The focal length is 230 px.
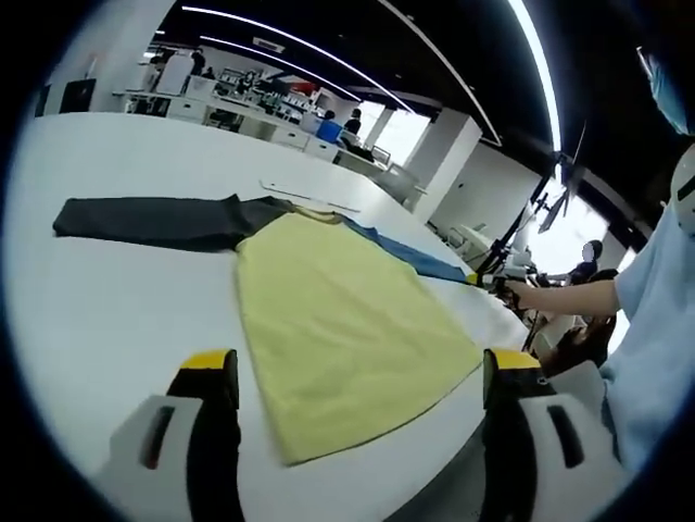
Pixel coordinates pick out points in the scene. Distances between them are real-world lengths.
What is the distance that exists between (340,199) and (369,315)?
0.45m

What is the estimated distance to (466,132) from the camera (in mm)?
3661

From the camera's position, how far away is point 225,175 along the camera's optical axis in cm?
42.5

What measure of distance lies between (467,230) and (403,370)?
2371 millimetres

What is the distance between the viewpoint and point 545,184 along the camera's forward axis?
31.17 inches

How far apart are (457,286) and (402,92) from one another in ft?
18.57

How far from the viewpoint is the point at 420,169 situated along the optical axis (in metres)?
4.22

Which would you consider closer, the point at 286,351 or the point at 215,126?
the point at 286,351

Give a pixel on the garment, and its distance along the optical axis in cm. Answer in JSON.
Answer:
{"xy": [337, 315], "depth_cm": 26.4}

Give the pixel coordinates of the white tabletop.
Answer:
(119, 315)

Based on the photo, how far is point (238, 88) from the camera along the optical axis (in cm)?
364.4

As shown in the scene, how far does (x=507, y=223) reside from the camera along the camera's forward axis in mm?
4067

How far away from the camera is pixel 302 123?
8.464ft

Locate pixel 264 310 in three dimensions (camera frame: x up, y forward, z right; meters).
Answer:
(-0.055, 0.215, -0.095)

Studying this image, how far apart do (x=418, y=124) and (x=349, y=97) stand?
2.45 meters

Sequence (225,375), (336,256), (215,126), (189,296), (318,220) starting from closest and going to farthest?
(225,375) → (189,296) → (336,256) → (318,220) → (215,126)

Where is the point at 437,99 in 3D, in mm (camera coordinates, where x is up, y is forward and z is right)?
(3311, 3806, 1667)

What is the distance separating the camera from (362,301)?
31.2 centimetres

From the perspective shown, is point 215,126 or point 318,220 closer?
point 318,220
